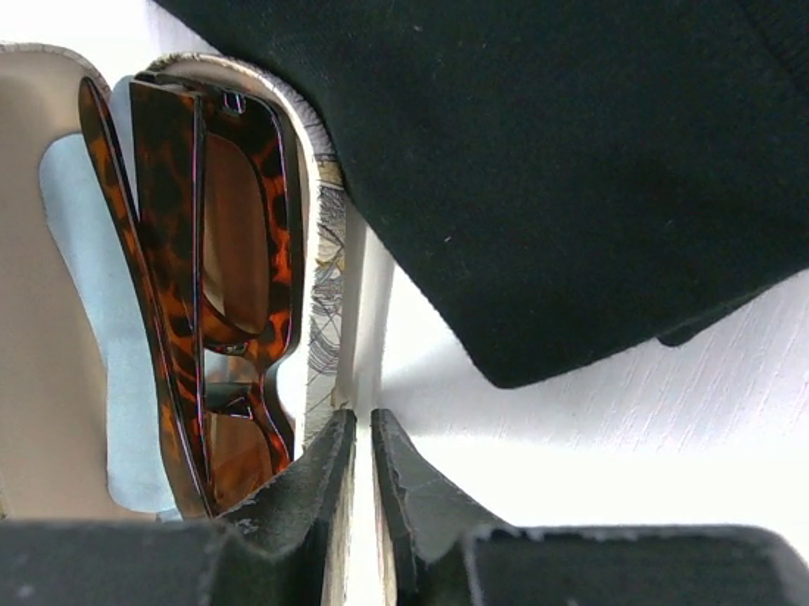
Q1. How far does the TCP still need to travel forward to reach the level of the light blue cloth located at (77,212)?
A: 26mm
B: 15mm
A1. A

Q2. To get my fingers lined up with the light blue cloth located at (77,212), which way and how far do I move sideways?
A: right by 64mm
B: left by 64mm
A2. B

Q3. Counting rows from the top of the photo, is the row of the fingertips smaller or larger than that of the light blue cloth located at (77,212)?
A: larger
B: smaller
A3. A

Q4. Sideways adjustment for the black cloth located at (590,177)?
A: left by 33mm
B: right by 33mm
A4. B

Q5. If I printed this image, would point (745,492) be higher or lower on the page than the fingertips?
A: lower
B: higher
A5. A

